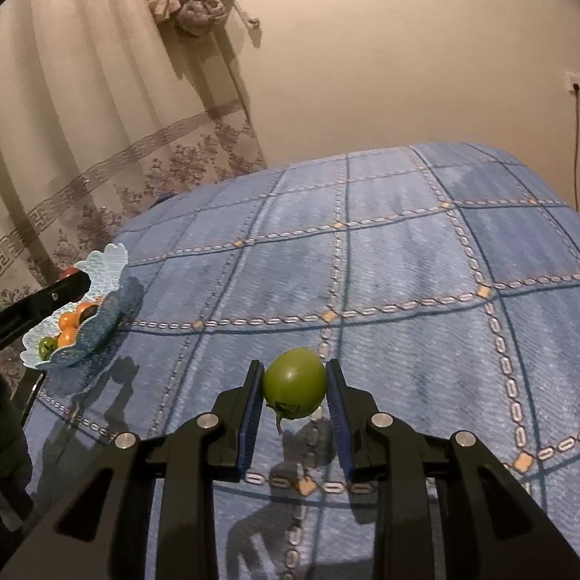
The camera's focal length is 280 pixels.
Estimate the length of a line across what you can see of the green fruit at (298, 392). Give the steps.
Real size ≈ 2.8 cm
Endpoints: (282, 353), (308, 415)
Apparent size = √((308 − 282)² + (415 − 353)²) = 67 px
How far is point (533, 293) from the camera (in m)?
0.158
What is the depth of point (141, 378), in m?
0.225
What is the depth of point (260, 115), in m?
0.998
